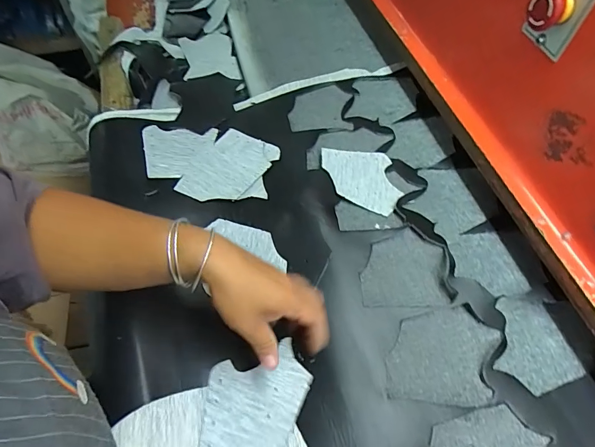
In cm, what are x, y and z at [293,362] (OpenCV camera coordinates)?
(-0.4, 14.6, 40.5)

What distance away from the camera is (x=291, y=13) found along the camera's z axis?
2.581 ft

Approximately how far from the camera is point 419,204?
0.531m

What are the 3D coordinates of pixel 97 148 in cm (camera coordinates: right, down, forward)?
(-31.1, -11.6, 59.9)

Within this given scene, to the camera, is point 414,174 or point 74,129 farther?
point 74,129

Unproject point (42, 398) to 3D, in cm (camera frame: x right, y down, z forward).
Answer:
(-14.5, 9.9, 21.9)

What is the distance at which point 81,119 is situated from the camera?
4.672 ft

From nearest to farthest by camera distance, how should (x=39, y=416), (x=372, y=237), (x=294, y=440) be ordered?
(x=39, y=416) < (x=294, y=440) < (x=372, y=237)

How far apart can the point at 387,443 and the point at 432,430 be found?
0.158 feet

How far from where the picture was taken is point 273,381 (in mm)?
402

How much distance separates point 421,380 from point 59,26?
1.680 m

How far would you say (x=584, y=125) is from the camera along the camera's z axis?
0.379 m

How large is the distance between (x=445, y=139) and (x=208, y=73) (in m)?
0.415

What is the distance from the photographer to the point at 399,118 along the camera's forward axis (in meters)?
0.621

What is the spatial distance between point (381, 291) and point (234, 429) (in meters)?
0.219

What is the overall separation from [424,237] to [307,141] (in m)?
0.226

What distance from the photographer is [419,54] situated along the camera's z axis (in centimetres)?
59.1

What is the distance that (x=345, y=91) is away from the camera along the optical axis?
649 mm

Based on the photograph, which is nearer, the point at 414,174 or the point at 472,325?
the point at 472,325

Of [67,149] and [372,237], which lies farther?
[67,149]

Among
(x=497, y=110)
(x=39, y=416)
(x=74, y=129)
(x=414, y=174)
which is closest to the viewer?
(x=39, y=416)

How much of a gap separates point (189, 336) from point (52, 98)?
1.397m

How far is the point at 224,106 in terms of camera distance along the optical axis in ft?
2.027
